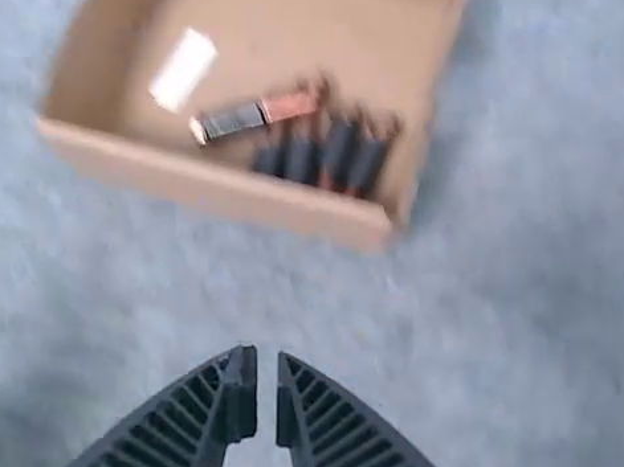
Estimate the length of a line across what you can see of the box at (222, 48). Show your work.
True size ≈ 20.3 cm
Edges: (80, 9), (431, 106)
Apparent size = √((431 − 80)² + (106 − 9)²) = 364 px
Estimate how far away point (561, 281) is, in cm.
33.4
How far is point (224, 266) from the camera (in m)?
0.343
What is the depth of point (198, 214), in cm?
35.1
